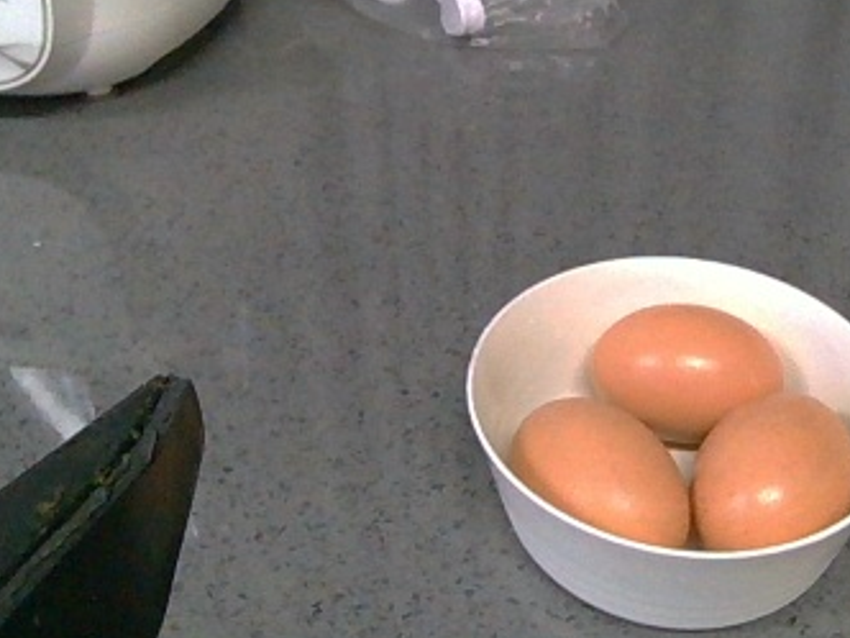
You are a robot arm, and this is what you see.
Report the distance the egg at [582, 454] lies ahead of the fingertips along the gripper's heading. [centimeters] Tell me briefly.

About 11.9 cm along the axis.

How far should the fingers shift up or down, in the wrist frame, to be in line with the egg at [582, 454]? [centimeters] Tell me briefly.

Go 12.3 cm down.

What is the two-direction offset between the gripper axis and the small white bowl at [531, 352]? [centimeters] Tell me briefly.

Shift 0.3 cm to the left and 12.8 cm down.

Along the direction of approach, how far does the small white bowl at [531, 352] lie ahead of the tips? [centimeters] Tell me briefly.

Around 16.7 cm to go.

